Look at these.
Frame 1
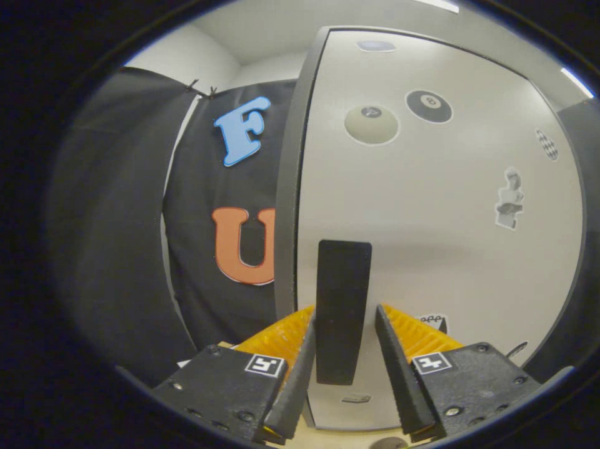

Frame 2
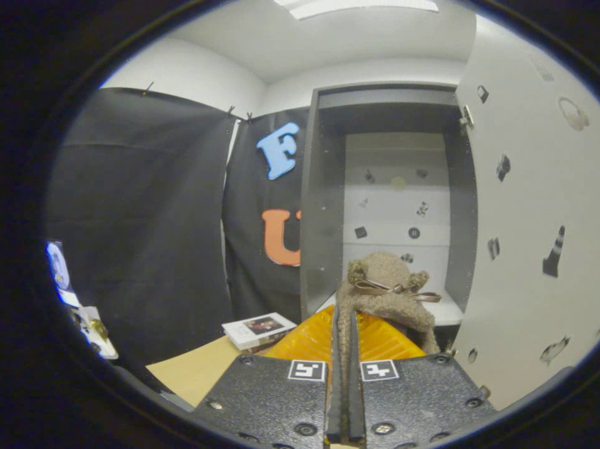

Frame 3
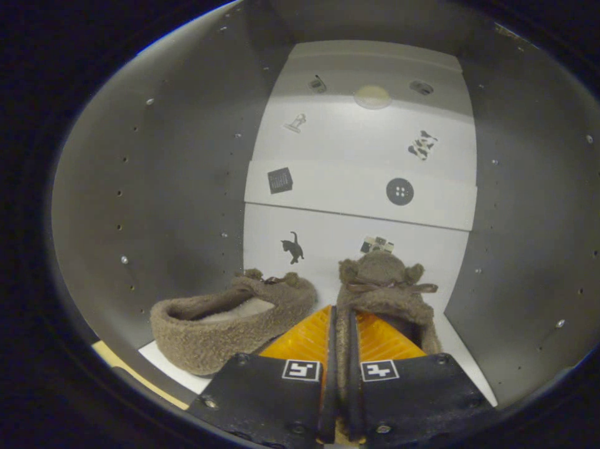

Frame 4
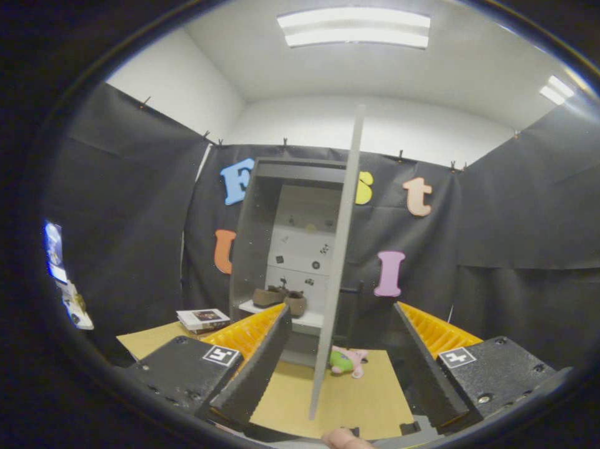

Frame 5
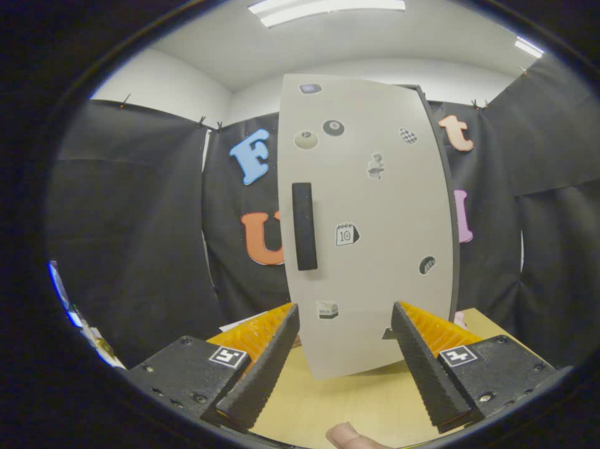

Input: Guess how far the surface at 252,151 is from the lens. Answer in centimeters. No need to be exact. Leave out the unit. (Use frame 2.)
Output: 115
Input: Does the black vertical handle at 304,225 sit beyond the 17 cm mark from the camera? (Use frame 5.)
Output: Yes.
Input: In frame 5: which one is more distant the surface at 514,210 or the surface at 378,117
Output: surface at 514,210
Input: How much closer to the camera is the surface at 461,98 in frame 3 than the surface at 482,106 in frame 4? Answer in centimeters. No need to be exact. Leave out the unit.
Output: 92
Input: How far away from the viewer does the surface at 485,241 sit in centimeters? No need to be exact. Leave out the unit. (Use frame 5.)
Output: 67
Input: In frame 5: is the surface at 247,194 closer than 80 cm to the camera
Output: No.
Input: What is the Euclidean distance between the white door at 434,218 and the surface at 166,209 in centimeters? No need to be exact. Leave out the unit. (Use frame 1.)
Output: 100
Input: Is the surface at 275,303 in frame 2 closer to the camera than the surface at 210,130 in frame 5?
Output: Yes.
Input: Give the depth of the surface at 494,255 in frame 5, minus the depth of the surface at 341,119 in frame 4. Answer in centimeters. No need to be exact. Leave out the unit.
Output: -108
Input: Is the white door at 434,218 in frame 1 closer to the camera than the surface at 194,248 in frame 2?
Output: Yes.
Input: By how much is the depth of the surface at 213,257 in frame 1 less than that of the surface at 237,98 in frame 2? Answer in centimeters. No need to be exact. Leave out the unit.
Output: 83
